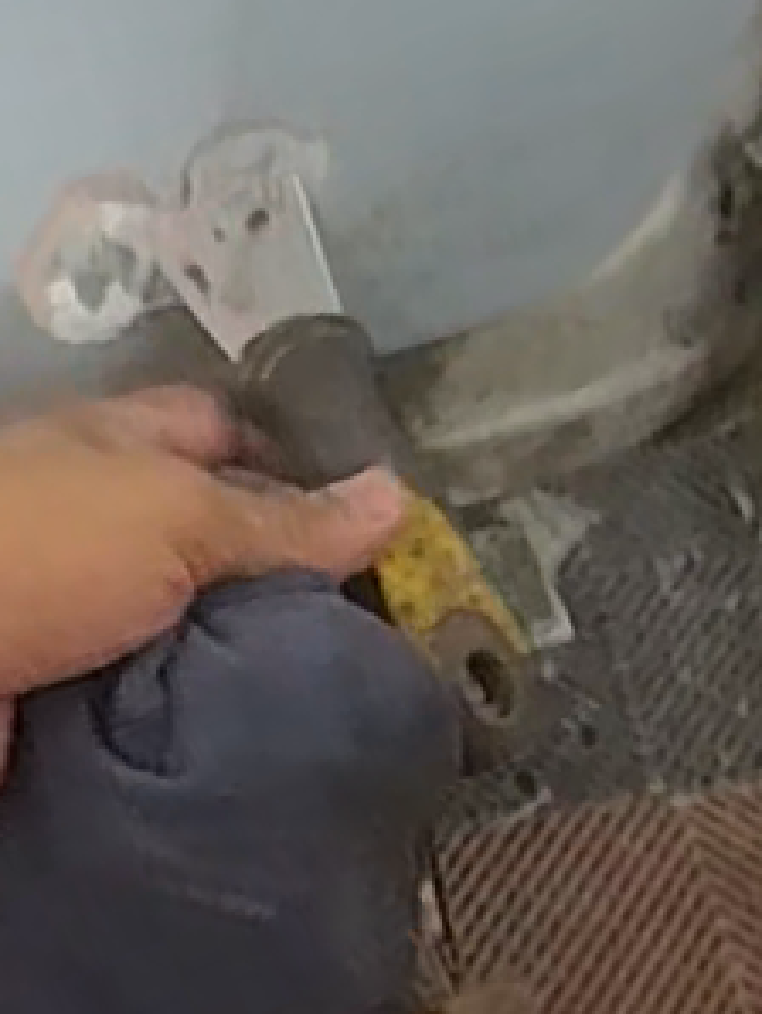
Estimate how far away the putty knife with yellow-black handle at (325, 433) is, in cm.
43.3
